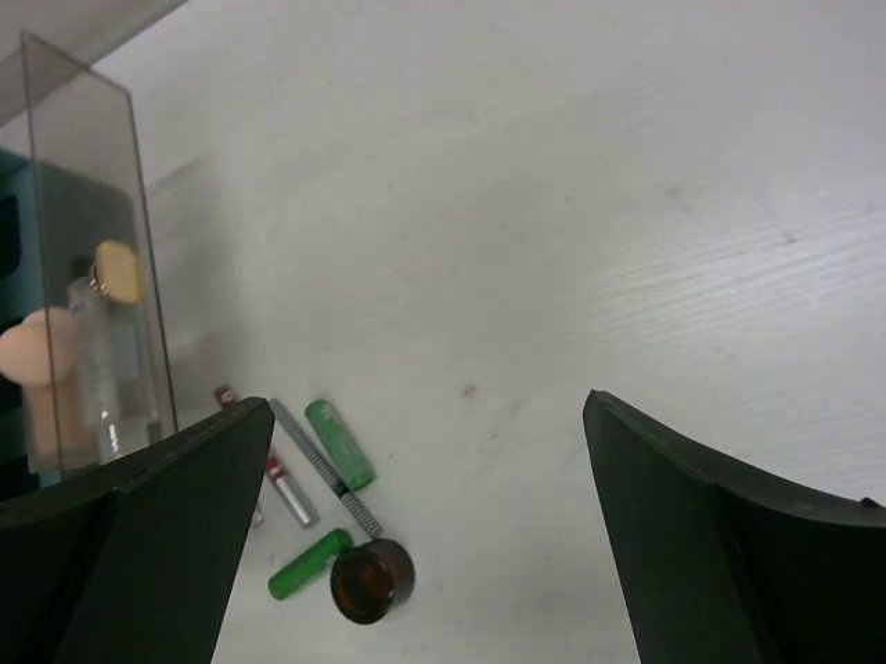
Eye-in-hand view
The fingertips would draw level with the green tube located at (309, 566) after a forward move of 1.4 inches.
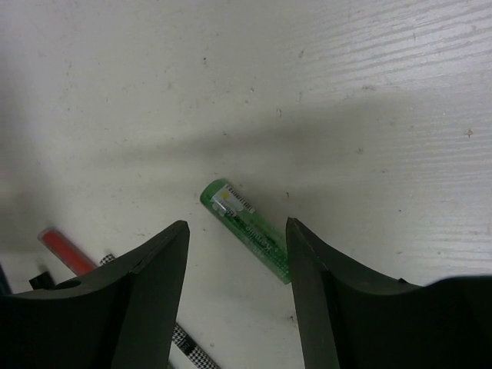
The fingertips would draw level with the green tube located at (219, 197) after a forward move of 0.9 inches.
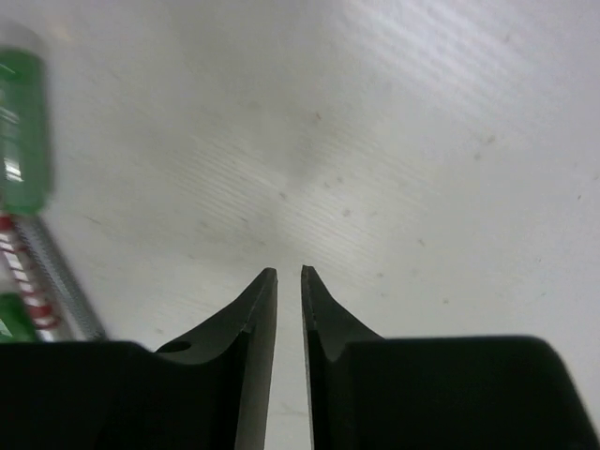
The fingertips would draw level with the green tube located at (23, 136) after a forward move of 2.0 inches.
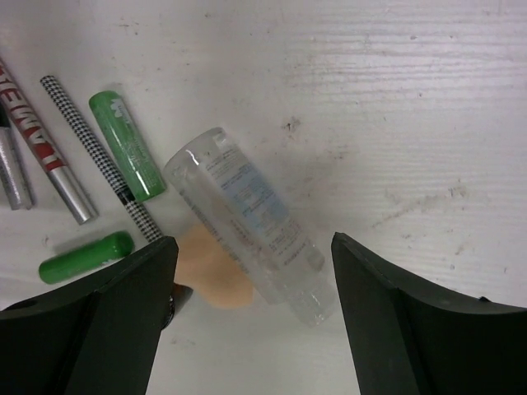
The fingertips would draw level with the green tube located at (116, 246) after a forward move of 1.2 inches.
